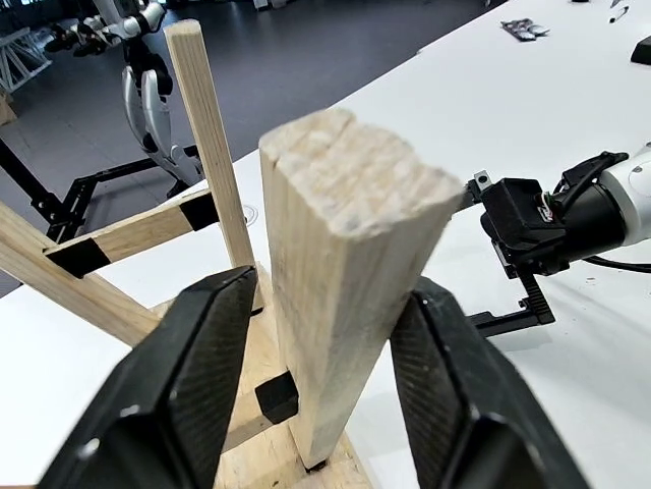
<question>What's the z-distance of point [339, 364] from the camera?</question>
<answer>3.3 inches, roughly.</answer>
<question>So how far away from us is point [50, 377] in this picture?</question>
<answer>12.3 inches, roughly.</answer>
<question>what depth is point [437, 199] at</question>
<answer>The depth is 2.2 inches.</answer>
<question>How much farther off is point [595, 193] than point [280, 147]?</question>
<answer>Point [595, 193] is 5.5 inches farther back.</answer>
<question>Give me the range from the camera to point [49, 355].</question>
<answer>It's roughly 13.1 inches from the lens.</answer>
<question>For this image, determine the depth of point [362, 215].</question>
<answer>About 2.1 inches from the camera.</answer>
